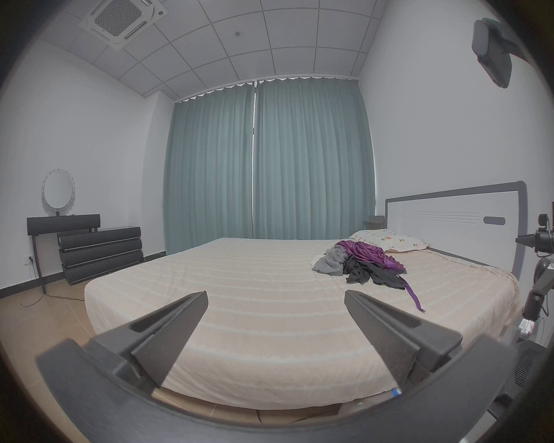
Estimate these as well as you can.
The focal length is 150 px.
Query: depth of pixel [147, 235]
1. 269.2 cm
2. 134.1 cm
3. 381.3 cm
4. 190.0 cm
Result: 4.
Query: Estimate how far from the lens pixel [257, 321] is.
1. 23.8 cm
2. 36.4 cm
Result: 2.
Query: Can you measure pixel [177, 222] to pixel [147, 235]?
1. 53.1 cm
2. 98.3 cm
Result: 1.
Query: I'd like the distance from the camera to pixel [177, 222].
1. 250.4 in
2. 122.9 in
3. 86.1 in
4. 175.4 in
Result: 3.
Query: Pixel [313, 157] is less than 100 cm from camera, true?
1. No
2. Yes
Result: 1.
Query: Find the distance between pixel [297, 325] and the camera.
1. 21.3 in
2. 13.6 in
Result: 2.
